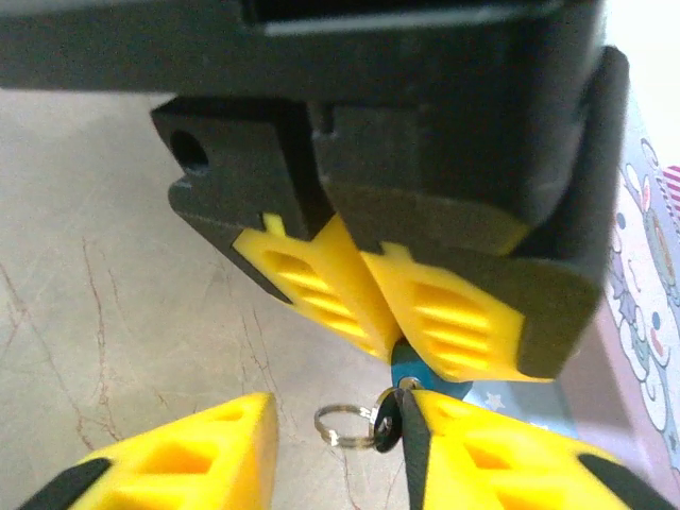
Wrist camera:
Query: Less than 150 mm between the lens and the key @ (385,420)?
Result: yes
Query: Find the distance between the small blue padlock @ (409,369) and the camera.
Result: 9.5 cm
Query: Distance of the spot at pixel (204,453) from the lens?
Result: 7.3 cm
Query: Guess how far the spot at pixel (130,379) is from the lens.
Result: 10.2 cm
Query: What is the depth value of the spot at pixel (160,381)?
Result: 10.6 cm
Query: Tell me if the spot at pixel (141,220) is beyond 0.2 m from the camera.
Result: no
